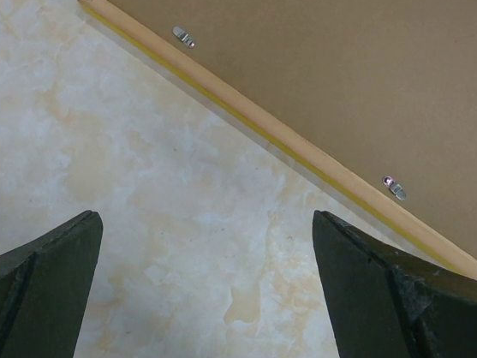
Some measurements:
To bring the tool in line with the metal clip at (x=177, y=31), nudge it left.
The along-axis distance from the fingertips to the metal clip at (x=177, y=31) works out to 22.9 cm.
